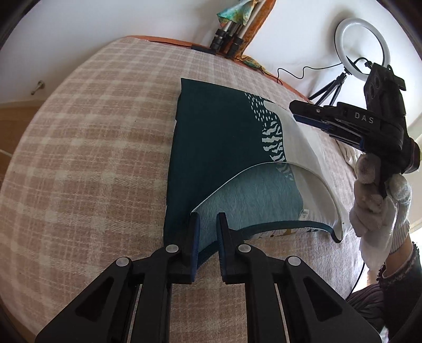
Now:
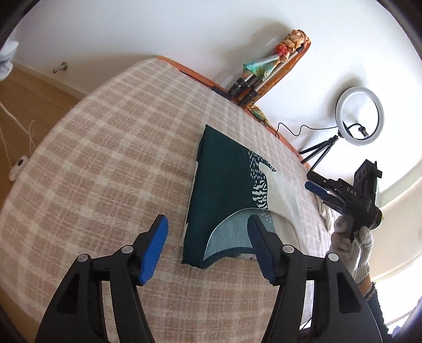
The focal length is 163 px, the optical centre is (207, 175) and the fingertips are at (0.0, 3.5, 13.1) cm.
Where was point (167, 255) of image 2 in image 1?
[148, 251]
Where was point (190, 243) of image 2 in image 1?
[171, 229]
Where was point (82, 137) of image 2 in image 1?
[43, 137]
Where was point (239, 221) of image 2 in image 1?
[245, 189]
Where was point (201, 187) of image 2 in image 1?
[182, 148]
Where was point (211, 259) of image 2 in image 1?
[210, 249]
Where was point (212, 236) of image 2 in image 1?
[205, 214]
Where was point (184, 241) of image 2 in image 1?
[164, 228]
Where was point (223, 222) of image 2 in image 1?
[218, 190]
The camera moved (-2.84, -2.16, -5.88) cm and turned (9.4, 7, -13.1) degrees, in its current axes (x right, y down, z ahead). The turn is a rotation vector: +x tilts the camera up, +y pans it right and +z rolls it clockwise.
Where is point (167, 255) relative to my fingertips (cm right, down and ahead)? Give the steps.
Match in image 1: (148, 251)
Lens distortion: noticeable, but triangulation still works here
Corrected for the turn = (148, 251) rotated by (-9.4, -7, 13.1) degrees = (95, 272)
Disparity in x = 95 - 167 = -72 px
Pixels from centre = 95 - 207 = -112 px
Depth = (focal length * move right - pixels from centre * move ahead) / disparity = (163 * (-2.84) - (-112) * (-5.88)) / (-72) = (-462.92 - 658.56) / (-72) = -1121.48 / (-72) = 15.6 cm
Right of the camera ≈ -4.3 cm
Down from the camera ≈ 8.6 cm
From the fingertips = (right, down, depth) - fingertips = (-4.3, 8.6, 15.6) - (0.0, 3.5, 13.1) = (-4.3, 5.1, 2.5) cm
Is that point where the fingertips would close? no
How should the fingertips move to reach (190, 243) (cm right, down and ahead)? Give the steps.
Match in image 1: (171, 229)
Lens distortion: small
Corrected for the turn = (171, 229) rotated by (-9.4, -7, 13.1) degrees = (130, 250)
Disparity in x = 130 - 190 = -60 px
Pixels from centre = 130 - 207 = -77 px
Depth = (focal length * move right - pixels from centre * move ahead) / disparity = (163 * (-2.84) - (-77) * (-5.88)) / (-60) = (-462.92 - 452.76) / (-60) = -915.68 / (-60) = 15.3 cm
Right of the camera ≈ -1.7 cm
Down from the camera ≈ 6.9 cm
From the fingertips = (right, down, depth) - fingertips = (-1.7, 6.9, 15.3) - (0.0, 3.5, 13.1) = (-1.7, 3.4, 2.2) cm
Is that point where the fingertips would close? no
